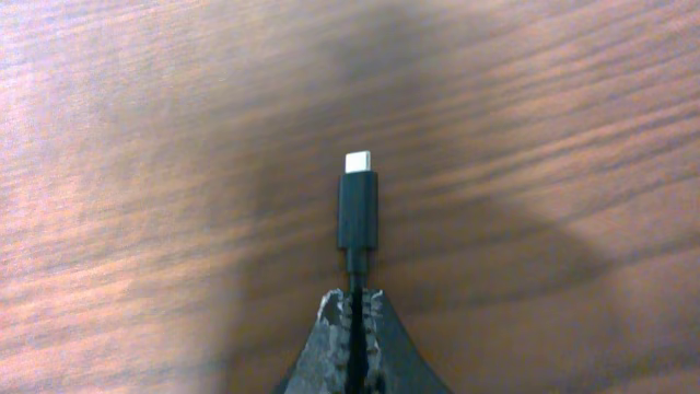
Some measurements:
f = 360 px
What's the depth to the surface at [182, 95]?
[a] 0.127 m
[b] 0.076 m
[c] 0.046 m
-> a
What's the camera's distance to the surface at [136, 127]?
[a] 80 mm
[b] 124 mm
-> b
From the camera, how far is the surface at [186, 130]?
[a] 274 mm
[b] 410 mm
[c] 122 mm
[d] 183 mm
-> c
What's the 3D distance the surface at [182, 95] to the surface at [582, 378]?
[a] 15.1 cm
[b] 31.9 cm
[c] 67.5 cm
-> a
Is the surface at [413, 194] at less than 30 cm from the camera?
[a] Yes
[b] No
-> a
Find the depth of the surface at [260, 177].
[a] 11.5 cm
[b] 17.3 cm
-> a
